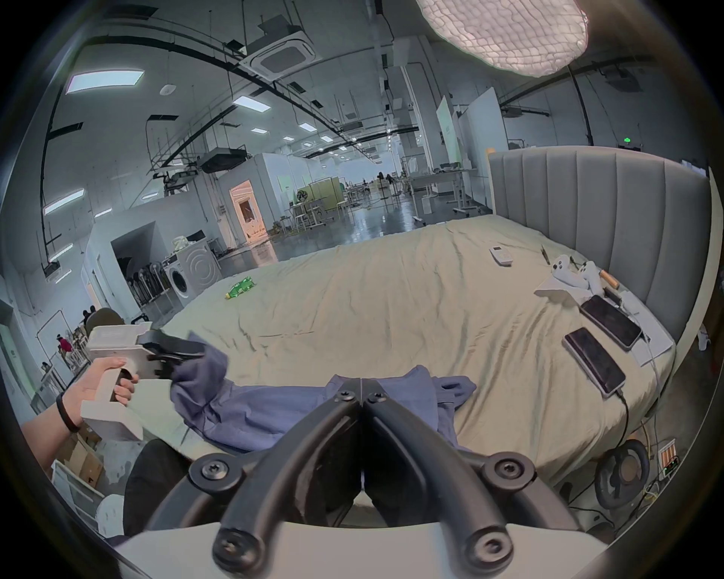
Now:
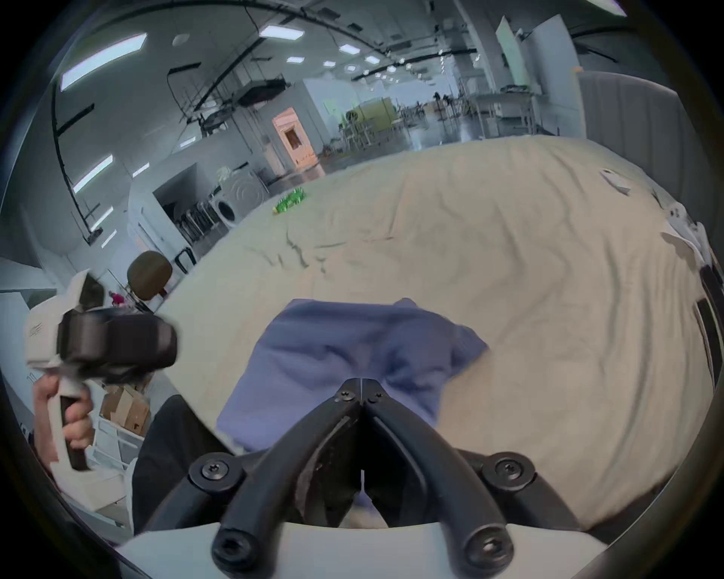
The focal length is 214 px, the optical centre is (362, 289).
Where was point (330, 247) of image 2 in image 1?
[271, 337]
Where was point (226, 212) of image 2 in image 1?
[178, 282]
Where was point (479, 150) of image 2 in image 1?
[394, 245]
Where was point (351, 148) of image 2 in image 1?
[299, 227]
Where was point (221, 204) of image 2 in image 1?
[175, 273]
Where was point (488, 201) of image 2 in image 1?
[382, 299]
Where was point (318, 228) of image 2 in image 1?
[263, 319]
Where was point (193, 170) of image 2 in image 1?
[151, 228]
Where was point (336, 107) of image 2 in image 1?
[289, 185]
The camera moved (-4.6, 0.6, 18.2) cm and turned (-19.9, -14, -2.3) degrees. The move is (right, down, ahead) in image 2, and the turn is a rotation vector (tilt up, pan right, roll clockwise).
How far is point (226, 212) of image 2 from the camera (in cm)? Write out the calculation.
Match in image 1: (178, 282)
Lens distortion: too large to triangulate
Depth ~ 243.5 cm
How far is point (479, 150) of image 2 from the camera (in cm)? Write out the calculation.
Match in image 1: (394, 245)
Lens distortion: too large to triangulate
Depth ~ 58.6 cm
